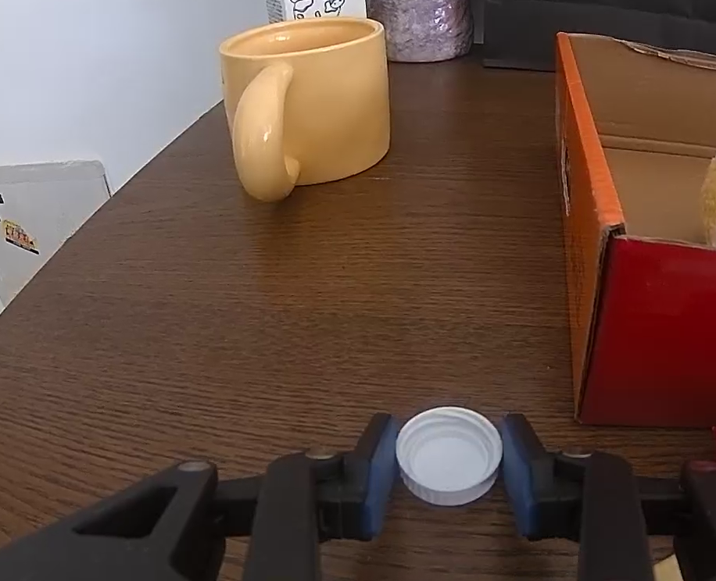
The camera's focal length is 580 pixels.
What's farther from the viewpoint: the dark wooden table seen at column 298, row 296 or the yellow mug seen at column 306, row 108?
The yellow mug

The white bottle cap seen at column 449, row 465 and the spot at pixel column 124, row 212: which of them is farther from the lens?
The spot at pixel column 124, row 212

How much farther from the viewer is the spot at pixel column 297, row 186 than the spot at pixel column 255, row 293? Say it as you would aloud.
Three inches

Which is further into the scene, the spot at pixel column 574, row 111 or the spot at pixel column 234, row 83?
The spot at pixel column 234, row 83

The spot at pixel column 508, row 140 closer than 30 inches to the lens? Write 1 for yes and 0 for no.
1

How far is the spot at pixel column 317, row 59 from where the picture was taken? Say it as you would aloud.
Eleven inches

